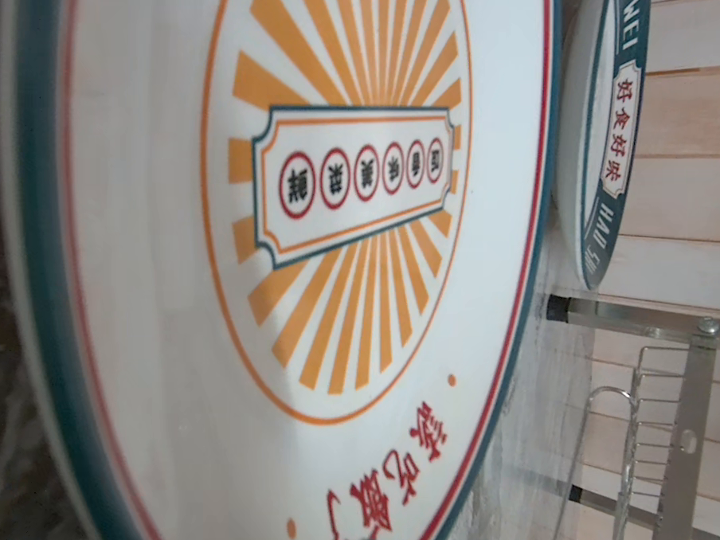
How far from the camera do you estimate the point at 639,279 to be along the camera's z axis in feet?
1.828

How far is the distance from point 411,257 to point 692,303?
0.480m

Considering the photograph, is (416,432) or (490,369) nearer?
(416,432)

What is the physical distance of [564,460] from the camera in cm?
52.2

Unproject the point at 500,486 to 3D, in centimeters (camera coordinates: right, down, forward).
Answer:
(7.6, 11.5, 32.3)

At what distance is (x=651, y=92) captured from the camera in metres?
0.479

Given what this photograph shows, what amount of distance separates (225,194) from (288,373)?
41mm

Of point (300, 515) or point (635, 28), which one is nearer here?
point (300, 515)

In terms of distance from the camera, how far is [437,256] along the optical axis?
0.579ft

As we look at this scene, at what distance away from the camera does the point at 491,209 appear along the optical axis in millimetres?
197

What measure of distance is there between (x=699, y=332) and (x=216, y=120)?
1.076 ft

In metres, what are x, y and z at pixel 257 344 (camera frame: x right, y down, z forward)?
(-0.021, 0.014, 0.104)

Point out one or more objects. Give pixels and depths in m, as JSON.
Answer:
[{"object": "plate", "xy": [258, 189], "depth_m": 0.099}]

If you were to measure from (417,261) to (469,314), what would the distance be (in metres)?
0.038

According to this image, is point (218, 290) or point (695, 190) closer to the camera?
point (218, 290)

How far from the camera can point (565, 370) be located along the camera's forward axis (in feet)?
1.522

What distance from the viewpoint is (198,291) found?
3.44 inches

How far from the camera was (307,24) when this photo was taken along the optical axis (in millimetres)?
103
